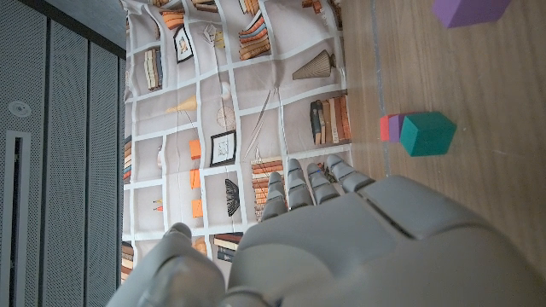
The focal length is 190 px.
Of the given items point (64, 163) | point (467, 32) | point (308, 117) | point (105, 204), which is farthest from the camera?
point (105, 204)

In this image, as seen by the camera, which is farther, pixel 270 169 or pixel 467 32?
pixel 270 169

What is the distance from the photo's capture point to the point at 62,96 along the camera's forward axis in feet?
3.663

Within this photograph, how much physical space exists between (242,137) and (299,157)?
19.7 centimetres

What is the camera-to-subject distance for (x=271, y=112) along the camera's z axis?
0.619 meters

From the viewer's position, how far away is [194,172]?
0.662 meters

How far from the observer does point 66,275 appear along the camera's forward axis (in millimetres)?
1075

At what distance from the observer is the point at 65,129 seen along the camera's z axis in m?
1.117

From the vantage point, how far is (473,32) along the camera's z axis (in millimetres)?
125

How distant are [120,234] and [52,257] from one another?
0.348 metres

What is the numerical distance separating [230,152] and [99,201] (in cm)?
120.4

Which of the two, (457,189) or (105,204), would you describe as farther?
(105,204)

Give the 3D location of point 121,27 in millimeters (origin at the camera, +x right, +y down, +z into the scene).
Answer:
(-992, -812, 1280)

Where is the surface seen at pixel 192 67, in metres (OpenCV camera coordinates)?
(-0.283, -0.310, 0.703)

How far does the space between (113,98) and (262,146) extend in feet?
4.675

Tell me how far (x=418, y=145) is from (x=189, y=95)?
70.5 cm

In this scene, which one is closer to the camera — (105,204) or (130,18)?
(130,18)

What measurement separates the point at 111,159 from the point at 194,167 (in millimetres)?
1098

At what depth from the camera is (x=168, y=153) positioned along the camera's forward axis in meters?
0.696

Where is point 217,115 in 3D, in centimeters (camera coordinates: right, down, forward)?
(-17.9, -13.7, 65.6)

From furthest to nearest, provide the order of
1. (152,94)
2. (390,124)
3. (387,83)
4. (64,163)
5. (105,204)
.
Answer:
(105,204) > (64,163) > (152,94) > (387,83) > (390,124)

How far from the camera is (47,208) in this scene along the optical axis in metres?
1.018

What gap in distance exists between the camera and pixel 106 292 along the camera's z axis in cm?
124.2
